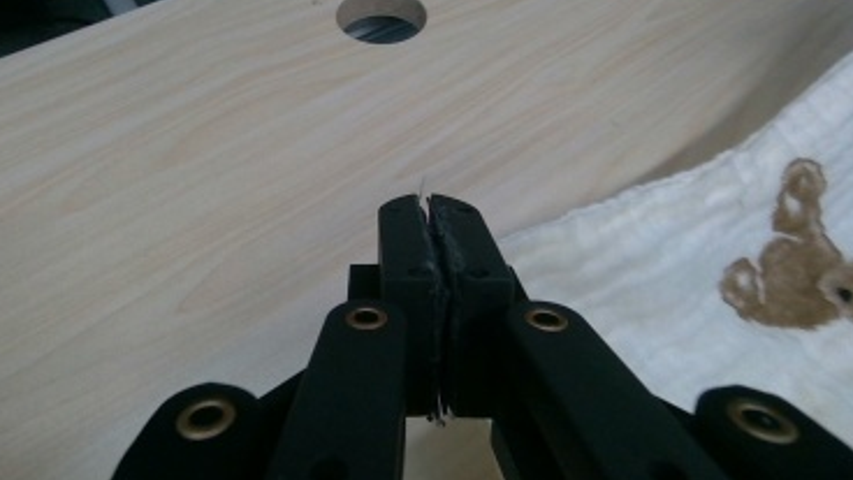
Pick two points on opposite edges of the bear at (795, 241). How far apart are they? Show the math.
Actual span: about 6.4 cm
Opposite edges: (795, 161), (795, 325)
Apparent span = 325 - 161 = 164 px
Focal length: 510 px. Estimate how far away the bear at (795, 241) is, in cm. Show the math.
Depth = focal length * actual span / apparent span = 510 * 6.4 / 164 = 19.9 cm
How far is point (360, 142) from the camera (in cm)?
22.6
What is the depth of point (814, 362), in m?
0.172
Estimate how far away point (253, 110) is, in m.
0.236
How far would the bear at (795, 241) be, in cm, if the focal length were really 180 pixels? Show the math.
Depth = focal length * actual span / apparent span = 180 * 6.4 / 164 = 7.0 cm
